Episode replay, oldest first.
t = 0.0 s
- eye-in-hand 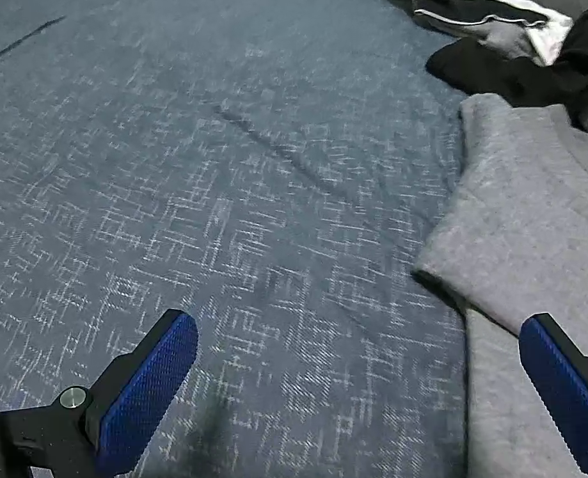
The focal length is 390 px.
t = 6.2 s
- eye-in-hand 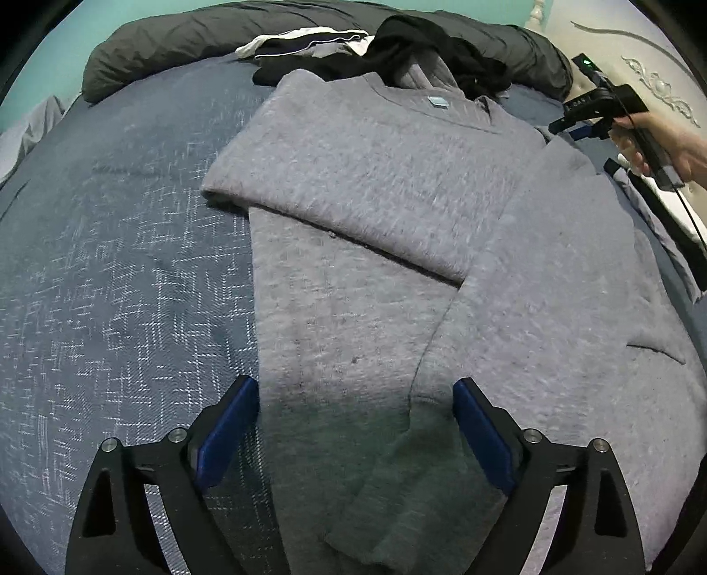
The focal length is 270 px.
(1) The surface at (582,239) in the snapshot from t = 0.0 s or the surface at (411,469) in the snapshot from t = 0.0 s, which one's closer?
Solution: Between the surface at (411,469) in the snapshot from t = 0.0 s and the surface at (582,239) in the snapshot from t = 0.0 s, the lens is nearest to the surface at (411,469) in the snapshot from t = 0.0 s.
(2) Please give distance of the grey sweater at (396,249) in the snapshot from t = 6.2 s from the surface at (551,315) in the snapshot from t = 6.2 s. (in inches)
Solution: The direct distance between the grey sweater at (396,249) in the snapshot from t = 6.2 s and the surface at (551,315) in the snapshot from t = 6.2 s works out to 3.9 inches.
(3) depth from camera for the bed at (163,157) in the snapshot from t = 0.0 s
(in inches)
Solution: The image puts the bed at (163,157) in the snapshot from t = 0.0 s at a depth of 9.8 inches.
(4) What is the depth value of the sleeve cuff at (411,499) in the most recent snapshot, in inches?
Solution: The sleeve cuff at (411,499) in the most recent snapshot lies at roughly 3.2 inches from the camera.
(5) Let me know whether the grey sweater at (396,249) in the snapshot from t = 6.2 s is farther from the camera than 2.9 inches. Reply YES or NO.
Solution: YES
